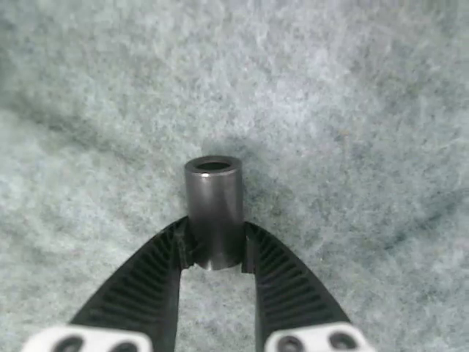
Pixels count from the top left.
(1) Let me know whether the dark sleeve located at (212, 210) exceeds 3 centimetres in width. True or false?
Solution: false
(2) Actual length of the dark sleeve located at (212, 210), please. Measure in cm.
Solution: approximately 3.8 centimetres
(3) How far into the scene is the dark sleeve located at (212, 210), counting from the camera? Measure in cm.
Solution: approximately 10.4 centimetres
